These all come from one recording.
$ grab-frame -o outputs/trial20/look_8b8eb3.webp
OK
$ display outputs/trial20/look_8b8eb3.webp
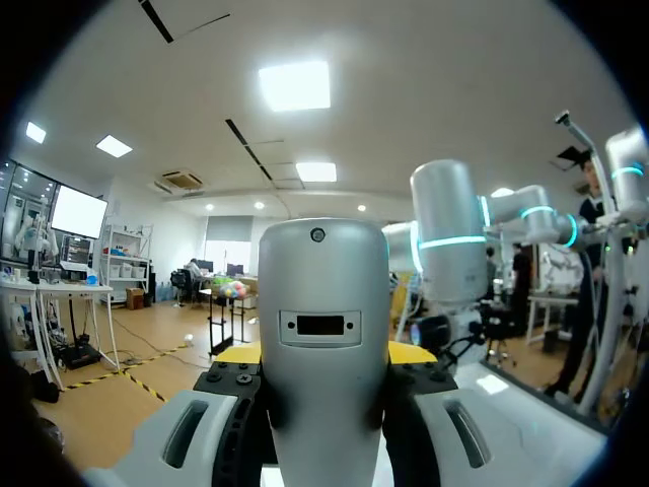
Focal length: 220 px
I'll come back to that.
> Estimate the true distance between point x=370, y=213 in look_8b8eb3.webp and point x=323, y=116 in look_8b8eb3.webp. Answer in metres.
approx 3.24 metres
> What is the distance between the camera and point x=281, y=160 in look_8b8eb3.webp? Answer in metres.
That's 2.98 metres.
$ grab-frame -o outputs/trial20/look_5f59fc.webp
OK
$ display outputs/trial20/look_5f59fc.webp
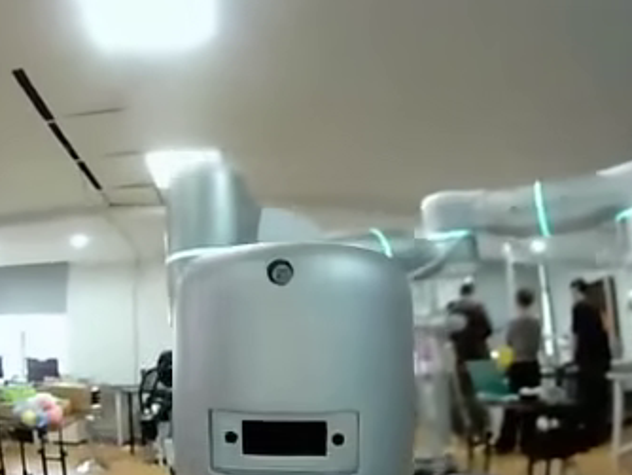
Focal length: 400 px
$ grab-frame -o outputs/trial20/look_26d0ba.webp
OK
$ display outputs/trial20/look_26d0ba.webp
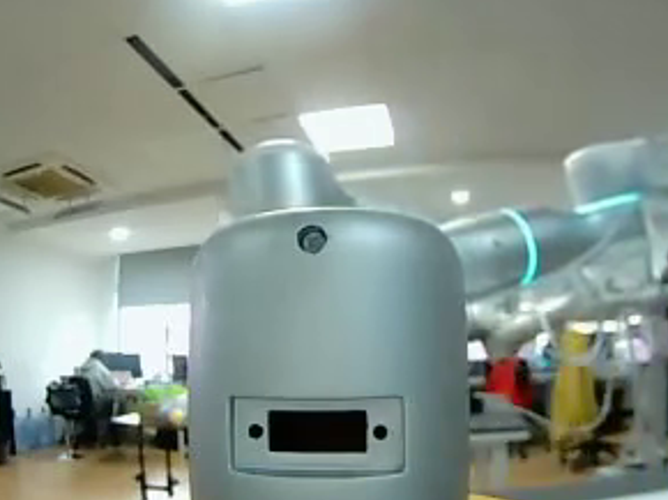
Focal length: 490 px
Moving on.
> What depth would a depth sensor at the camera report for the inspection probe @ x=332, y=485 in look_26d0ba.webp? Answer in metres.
That's 0.07 metres.
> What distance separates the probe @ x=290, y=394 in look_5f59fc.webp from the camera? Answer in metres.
About 0.06 metres from the camera.
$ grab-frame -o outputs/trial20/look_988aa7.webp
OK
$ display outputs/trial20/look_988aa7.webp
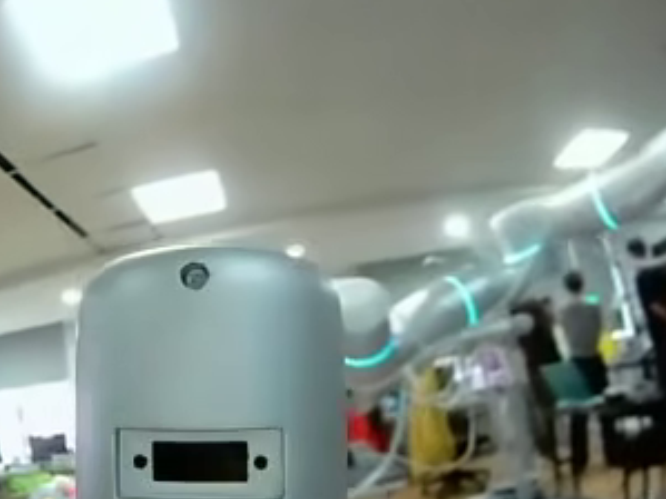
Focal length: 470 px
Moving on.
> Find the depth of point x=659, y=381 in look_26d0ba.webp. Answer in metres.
1.92 metres, roughly.
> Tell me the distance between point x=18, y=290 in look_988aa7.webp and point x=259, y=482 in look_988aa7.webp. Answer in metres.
Just about 4.61 metres.
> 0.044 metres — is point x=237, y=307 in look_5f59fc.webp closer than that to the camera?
No
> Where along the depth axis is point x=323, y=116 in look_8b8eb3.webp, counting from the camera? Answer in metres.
About 1.99 metres.
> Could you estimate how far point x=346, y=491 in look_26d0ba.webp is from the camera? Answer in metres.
Depth: 0.07 metres.
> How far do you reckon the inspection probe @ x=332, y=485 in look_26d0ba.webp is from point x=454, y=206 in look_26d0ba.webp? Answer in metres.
That's roughly 4.98 metres.
